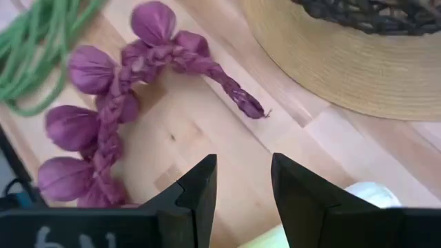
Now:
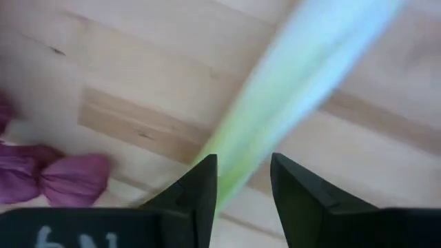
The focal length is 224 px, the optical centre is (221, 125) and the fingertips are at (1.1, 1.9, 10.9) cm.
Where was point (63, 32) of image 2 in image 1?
[183, 130]
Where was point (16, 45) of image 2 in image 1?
[157, 127]
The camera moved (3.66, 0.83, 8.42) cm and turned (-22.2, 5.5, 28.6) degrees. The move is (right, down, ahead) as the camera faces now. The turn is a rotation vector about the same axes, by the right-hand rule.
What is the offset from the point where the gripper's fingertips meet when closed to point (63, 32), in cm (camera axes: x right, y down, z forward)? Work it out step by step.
Match in image 1: (183, 130)
Lens distortion: small
Corrected for the turn = (183, 130) rotated by (22.2, -5.5, -28.6) degrees = (144, 68)
Parallax in x = 144 - 63 = 81 px
Pixels from centre = 144 - 221 = -77 px
Depth = (focal length × move right - pixels from centre × move ahead) / parallax = (224 × 3.66 - (-77) × 8.42) / 81 = (819.84 - (-648.34)) / 81 = 1468.18 / 81 = 18.1 cm
Right of the camera ≈ -13.0 cm
Down from the camera ≈ -7.6 cm
Offset = (right, down, depth) - fingertips = (-13.0, -7.6, 18.1) - (1.1, 1.9, 10.9) = (-14.1, -9.5, 7.2) cm
Between the fingers? no
